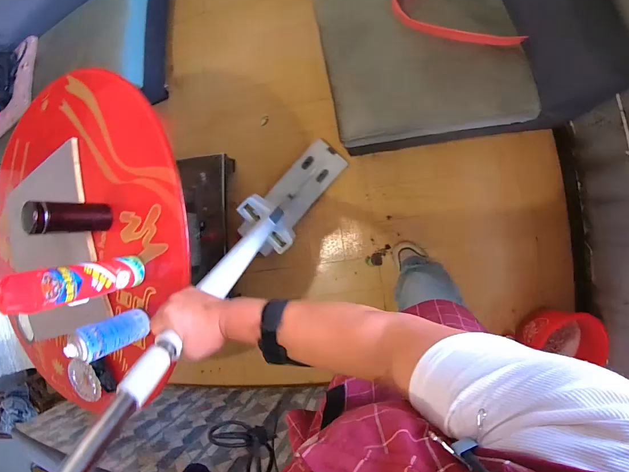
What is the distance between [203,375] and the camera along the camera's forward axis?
4.425 ft

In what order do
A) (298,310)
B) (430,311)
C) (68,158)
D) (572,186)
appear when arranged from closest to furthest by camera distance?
(298,310)
(430,311)
(68,158)
(572,186)

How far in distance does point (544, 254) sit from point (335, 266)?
0.753 meters

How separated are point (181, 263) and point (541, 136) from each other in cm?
117.6

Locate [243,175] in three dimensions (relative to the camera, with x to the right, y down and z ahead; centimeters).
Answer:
(-27.3, -22.8, 131.3)

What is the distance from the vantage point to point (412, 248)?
112.9 centimetres

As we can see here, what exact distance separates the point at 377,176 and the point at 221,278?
73.9 cm

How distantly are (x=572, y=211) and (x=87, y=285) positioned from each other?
4.507 ft

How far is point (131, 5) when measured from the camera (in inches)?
40.71

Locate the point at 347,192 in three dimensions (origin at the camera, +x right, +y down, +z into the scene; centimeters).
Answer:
(11.3, -14.8, 118.6)

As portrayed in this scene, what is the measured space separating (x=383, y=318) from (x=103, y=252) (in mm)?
675

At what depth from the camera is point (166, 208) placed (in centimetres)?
65.6

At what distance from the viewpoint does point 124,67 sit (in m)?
1.075

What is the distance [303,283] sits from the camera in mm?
1262

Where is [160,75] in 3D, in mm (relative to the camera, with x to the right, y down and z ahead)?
(-681, -679, 1293)

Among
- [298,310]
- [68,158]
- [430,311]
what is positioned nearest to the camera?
[298,310]

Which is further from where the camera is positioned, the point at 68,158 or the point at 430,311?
the point at 68,158

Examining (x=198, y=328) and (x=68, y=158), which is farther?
(x=68, y=158)

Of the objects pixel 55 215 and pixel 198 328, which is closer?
pixel 198 328

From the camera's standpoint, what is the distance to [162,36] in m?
1.300

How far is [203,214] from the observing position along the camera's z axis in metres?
1.144

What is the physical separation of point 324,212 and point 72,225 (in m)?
0.812

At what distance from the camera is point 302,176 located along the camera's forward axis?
1.181 meters
